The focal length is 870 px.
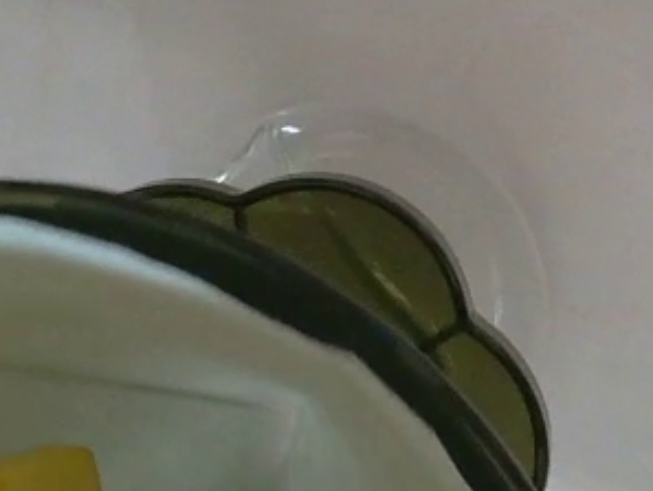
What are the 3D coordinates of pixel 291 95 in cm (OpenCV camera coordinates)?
(-1.0, -4.4, 25.5)

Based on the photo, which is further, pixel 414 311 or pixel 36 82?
pixel 36 82

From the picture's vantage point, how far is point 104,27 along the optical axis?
0.263m

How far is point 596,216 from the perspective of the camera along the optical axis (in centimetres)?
24.4

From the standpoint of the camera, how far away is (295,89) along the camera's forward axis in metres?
0.255

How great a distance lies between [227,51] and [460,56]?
0.227 feet

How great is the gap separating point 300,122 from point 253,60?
0.90 inches

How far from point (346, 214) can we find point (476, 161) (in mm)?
116

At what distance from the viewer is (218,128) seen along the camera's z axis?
0.261 m

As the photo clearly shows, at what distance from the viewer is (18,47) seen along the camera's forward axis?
269 mm

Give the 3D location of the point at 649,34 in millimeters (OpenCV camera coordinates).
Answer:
(90, -59, 233)

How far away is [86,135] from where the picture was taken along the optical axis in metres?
0.270

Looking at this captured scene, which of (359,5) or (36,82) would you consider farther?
(36,82)

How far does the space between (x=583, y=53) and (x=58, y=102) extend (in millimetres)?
159

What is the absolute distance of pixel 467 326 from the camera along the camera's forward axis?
0.463 ft

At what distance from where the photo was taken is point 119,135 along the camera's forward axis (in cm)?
26.8

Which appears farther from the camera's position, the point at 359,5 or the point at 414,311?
the point at 359,5

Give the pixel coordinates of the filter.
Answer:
(18, 359)
